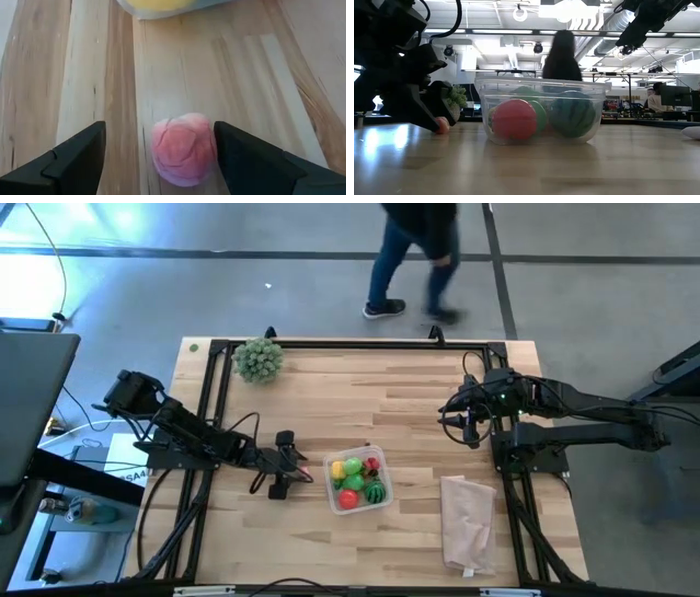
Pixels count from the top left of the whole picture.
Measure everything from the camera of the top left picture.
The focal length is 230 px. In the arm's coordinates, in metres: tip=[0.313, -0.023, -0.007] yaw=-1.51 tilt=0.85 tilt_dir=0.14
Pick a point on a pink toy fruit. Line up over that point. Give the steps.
Pink toy fruit: pixel (184, 149)
Going straight down, the gripper lands at: (164, 133)
Error right in the picture ≈ 0.007 m
Error up in the picture ≈ -0.012 m
Picture right, in the arm's axes = (cos(yaw), sin(yaw)) = (cos(-1.51), sin(-1.51)) = (0.061, -0.998)
Picture up, in the arm's axes = (-sin(yaw), cos(yaw)) = (0.998, 0.061)
Move = error right * picture right + error up * picture up = 0.007 * (0.061, -0.998) + (-0.012) * (0.998, 0.061) = (-0.012, -0.008) m
New position = tip + move = (0.313, -0.023) + (-0.012, -0.008) = (0.301, -0.031) m
Distance to move = sqrt((-0.012)^2 + (-0.008)^2) = 0.014 m
Lined up before the move (within 0.02 m)? 0.014 < 0.02, so yes
